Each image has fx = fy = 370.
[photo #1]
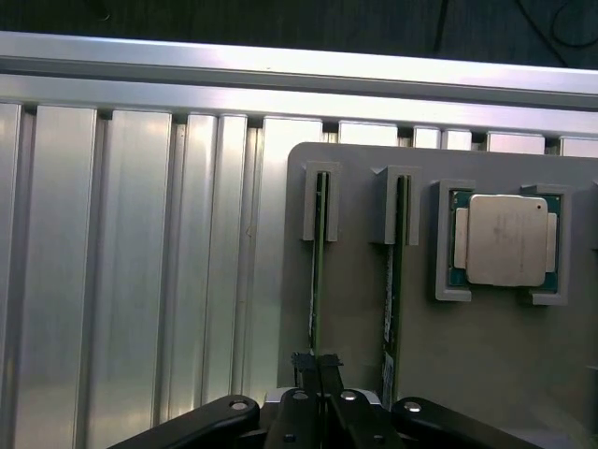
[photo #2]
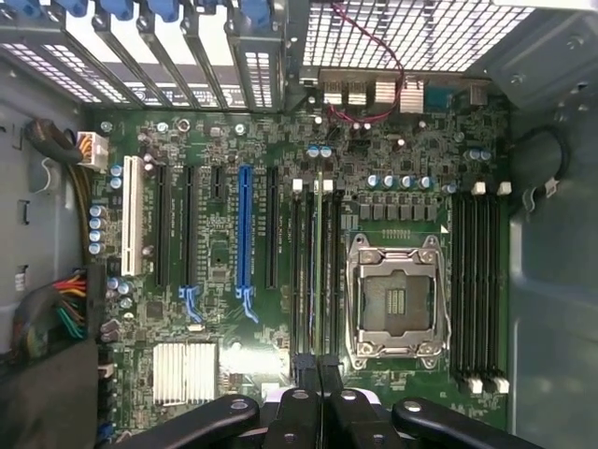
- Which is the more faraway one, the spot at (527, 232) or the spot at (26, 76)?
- The spot at (527, 232) is more distant.
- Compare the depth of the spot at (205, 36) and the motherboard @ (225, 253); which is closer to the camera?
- Going with the spot at (205, 36).
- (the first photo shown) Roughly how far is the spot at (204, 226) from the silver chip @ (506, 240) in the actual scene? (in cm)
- Looks like 14.9 cm.
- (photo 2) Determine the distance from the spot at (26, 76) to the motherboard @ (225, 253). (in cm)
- About 16.4 cm apart.
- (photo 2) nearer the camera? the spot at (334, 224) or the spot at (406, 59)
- Pretty sure it's the spot at (406, 59).
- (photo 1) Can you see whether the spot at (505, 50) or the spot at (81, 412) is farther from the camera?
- The spot at (505, 50).
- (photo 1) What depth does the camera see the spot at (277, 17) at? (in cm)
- I'd estimate 104.3 cm.
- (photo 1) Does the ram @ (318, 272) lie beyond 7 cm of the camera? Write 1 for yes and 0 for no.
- 1
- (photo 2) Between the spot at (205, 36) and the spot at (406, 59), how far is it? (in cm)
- Just about 13.0 cm.
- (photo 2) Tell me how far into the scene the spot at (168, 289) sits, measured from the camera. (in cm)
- About 27.7 cm from the camera.
